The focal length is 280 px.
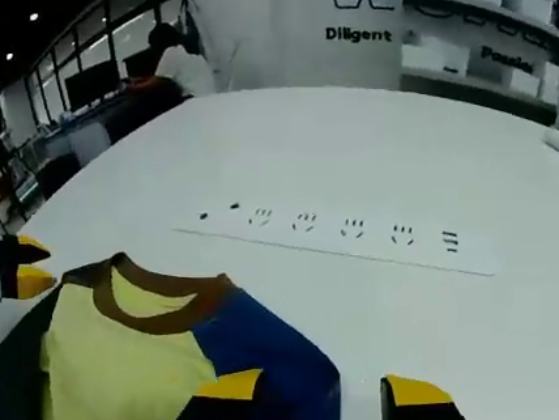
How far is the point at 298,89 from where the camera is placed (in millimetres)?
720

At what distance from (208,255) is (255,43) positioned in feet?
7.372

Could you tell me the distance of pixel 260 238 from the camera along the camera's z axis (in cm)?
23.2

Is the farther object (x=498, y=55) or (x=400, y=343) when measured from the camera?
(x=498, y=55)

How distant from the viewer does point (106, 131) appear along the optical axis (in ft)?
5.307

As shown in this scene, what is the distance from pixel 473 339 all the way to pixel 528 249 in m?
0.124

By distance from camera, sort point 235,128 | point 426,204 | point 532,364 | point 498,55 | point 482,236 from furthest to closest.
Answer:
point 498,55, point 235,128, point 426,204, point 482,236, point 532,364

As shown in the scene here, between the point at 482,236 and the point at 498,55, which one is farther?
the point at 498,55

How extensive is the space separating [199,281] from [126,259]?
3.66 inches

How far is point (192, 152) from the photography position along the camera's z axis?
42.8 cm

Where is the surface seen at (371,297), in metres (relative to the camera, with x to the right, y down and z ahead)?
(0.060, 0.057, 0.168)

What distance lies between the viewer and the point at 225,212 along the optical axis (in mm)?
271

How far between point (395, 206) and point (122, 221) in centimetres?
30.5

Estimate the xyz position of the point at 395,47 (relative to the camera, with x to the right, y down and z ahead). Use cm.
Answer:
(86.1, -135.7, 182.2)

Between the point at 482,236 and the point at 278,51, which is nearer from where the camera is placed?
the point at 482,236

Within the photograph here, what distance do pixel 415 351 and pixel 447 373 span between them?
0.080 feet

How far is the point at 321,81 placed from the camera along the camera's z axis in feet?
7.223

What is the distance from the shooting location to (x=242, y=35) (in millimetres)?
1914

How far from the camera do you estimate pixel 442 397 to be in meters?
0.065

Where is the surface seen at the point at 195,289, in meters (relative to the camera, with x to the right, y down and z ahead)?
(-0.062, 0.056, 0.188)

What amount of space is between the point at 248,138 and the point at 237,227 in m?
0.227

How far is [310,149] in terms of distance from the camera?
36.5 cm

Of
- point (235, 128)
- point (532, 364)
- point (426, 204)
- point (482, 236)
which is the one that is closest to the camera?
point (532, 364)
